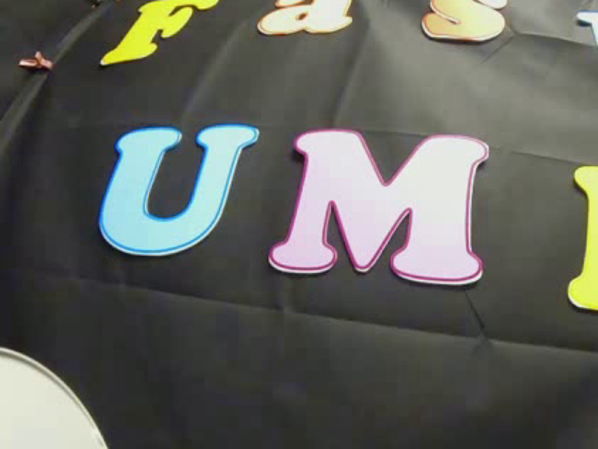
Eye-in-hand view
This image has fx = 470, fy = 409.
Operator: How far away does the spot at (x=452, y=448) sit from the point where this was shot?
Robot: That's 61.7 cm.
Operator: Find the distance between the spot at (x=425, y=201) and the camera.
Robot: About 80.3 cm from the camera.
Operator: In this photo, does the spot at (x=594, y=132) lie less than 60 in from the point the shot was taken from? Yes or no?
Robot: yes
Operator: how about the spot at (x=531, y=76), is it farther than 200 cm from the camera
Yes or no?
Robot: no
